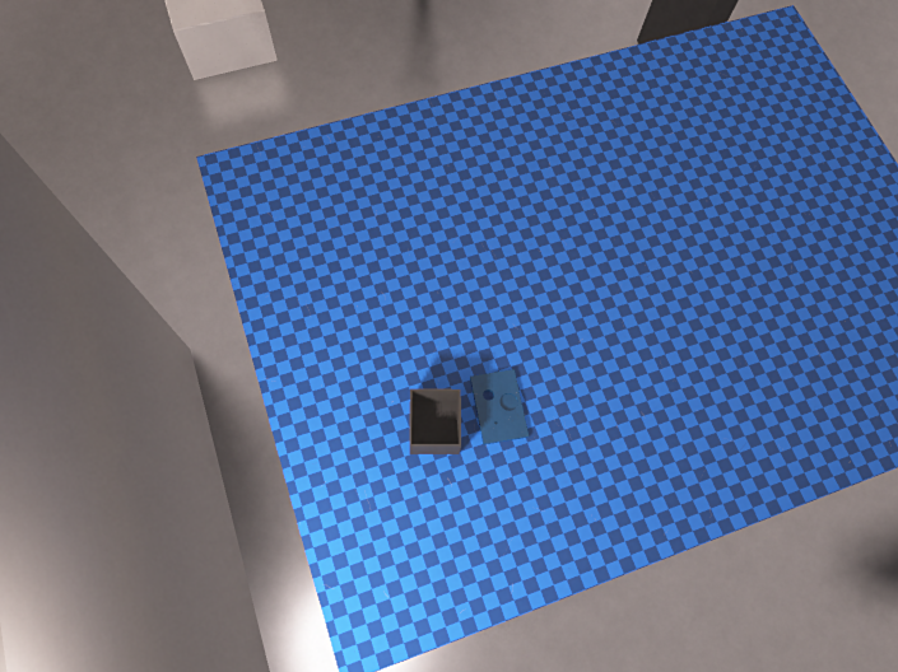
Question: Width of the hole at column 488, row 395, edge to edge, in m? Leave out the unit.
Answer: 0.019

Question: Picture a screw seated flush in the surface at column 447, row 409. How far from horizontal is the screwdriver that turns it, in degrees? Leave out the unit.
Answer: 90

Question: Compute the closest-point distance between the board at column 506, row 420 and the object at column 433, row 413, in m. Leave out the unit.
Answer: 0.026

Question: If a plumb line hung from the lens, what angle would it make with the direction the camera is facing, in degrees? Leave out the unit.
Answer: 21

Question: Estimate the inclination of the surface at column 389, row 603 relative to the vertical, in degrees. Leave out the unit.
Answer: 90

